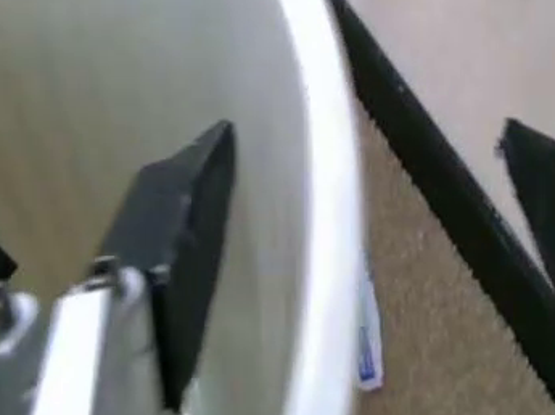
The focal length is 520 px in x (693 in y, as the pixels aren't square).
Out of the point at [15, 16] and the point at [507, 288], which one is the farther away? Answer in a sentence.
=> The more distant is the point at [507, 288].
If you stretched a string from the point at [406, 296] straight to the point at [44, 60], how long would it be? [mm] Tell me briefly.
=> Roughly 274 millimeters in a straight line.
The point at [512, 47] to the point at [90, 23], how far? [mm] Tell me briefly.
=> Around 226 millimeters.
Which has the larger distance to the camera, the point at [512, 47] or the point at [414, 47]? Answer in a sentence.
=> That's the point at [414, 47].
